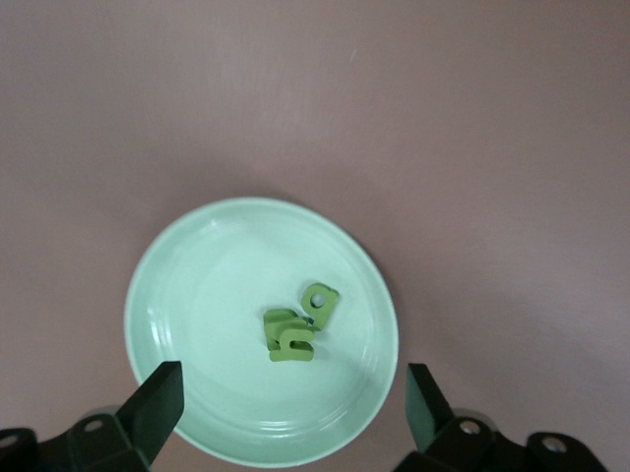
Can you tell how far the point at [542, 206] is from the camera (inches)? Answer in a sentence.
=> In camera coordinates, the point at [542, 206] has a depth of 10.4 inches.
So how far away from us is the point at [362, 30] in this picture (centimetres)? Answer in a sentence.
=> Along the camera's viewing axis, the point at [362, 30] is 26.1 centimetres out.
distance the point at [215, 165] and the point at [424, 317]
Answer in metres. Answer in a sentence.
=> The distance from the point at [215, 165] to the point at [424, 317] is 0.193 metres.
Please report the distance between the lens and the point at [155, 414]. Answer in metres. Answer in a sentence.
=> The camera is separated from the point at [155, 414] by 0.125 metres.
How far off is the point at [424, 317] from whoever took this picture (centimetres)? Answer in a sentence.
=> Looking through the camera, the point at [424, 317] is about 28.3 centimetres away.
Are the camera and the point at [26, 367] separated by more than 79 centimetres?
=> nope
